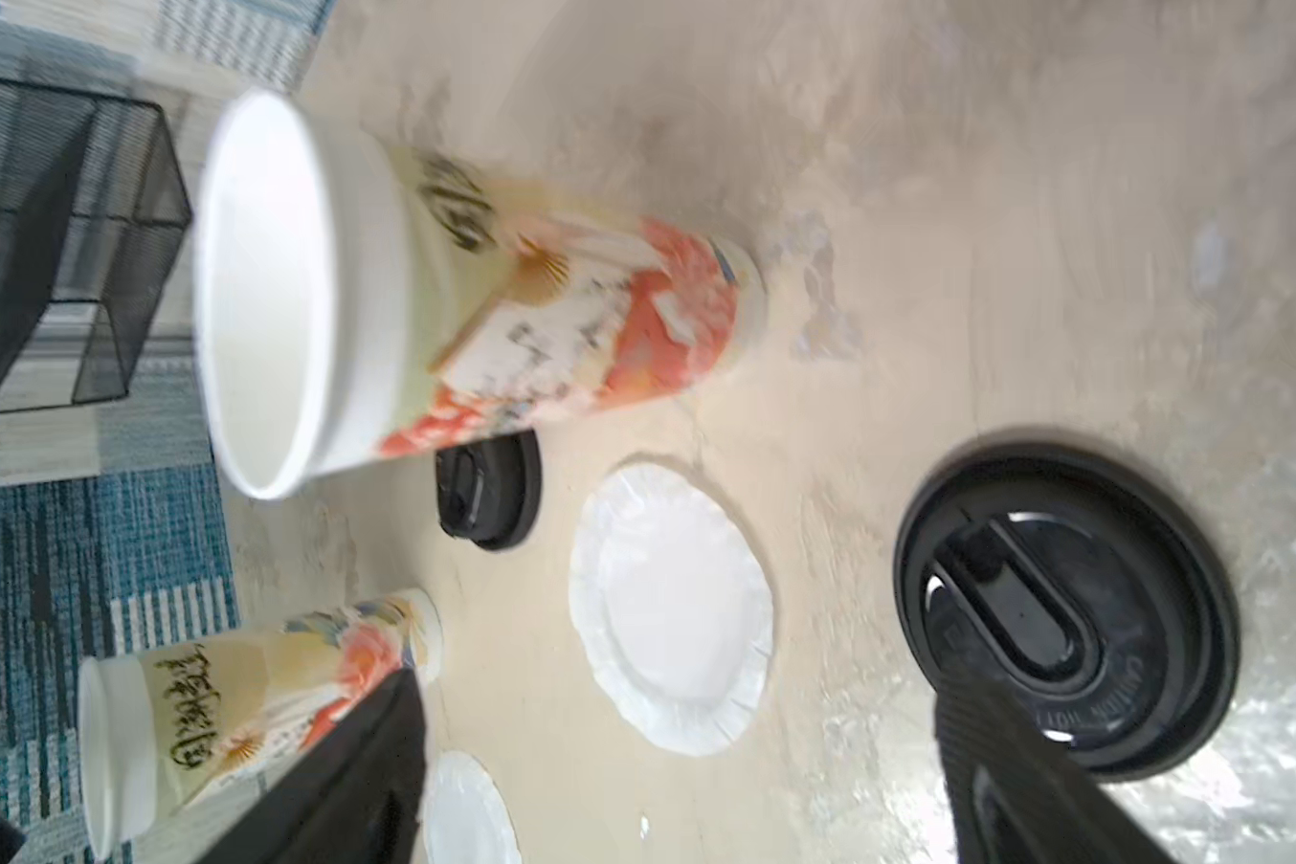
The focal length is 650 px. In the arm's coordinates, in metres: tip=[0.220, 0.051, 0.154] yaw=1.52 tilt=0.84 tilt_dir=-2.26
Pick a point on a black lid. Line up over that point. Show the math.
Black lid: pixel (1066, 608)
Where the gripper would land: (981, 531)
Error right in the picture ≈ 0.023 m
Error up in the picture ≈ -0.015 m
Picture right, in the arm's axes = (cos(yaw), sin(yaw)) = (cos(1.52), sin(1.52)) = (0.051, 0.999)
Picture up, in the arm's axes = (-sin(yaw), cos(yaw)) = (-0.999, 0.051)
Move = error right × picture right + error up × picture up = 0.023 × (0.051, 0.999) + (-0.015) × (-0.999, 0.051) = (0.016, 0.022) m
Target = tip + move = (0.220, 0.051) + (0.016, 0.022) = (0.236, 0.073) m
Distance to move = √(0.016² + 0.022²) = 0.027 m
Lined up already (within 0.02 m)? 0.027 ≥ 0.02, so no
